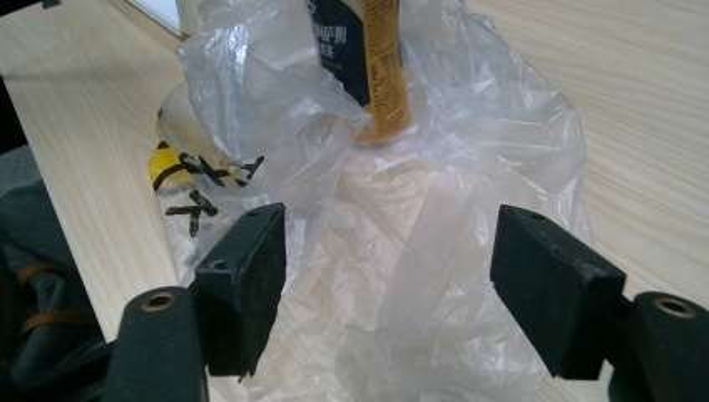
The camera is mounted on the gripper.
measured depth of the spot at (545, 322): 77 mm
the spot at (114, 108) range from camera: 326 mm
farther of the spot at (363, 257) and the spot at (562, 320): The spot at (363, 257)
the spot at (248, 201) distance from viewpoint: 206 mm
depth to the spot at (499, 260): 98 mm
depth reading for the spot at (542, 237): 81 mm
